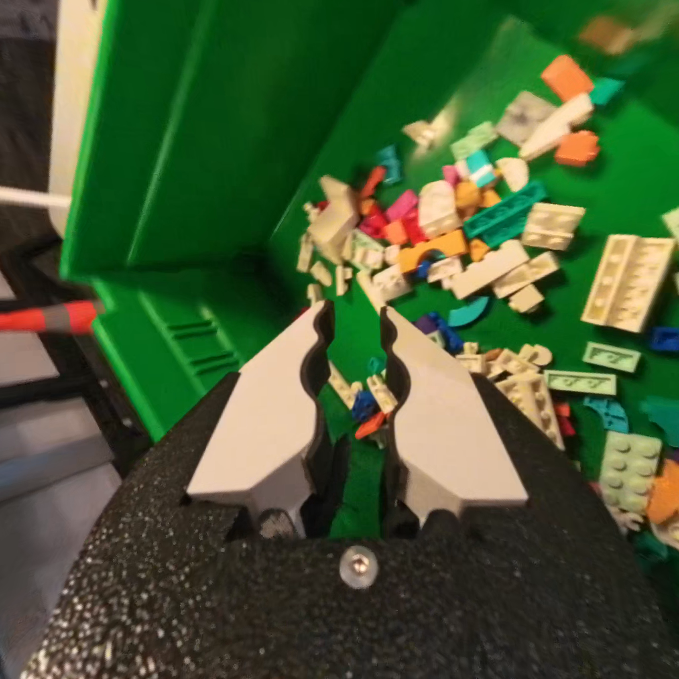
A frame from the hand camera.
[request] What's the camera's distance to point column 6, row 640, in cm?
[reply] approx. 157.6 cm
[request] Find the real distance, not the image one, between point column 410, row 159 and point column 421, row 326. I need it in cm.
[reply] approx. 8.2 cm
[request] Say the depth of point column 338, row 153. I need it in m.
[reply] approx. 0.179 m
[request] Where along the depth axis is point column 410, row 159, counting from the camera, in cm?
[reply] approx. 15.7 cm
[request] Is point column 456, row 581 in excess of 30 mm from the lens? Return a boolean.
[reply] true
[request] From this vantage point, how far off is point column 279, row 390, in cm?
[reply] approx. 8.9 cm
